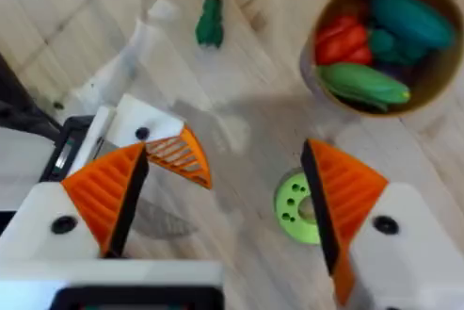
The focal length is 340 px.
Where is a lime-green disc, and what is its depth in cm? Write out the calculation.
Position in the image: (300, 228)
Edge pixels: (287, 178), (301, 241)
Size in the image = √((301 - 287)² + (241 - 178)²) = 65 px
Physical size ≈ 8.0 cm
Distance = focal length × physical size / size in the image = 340 × 8.0 / 65 = 41.8 cm
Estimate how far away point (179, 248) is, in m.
0.463
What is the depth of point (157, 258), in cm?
46.8
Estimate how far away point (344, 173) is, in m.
0.156
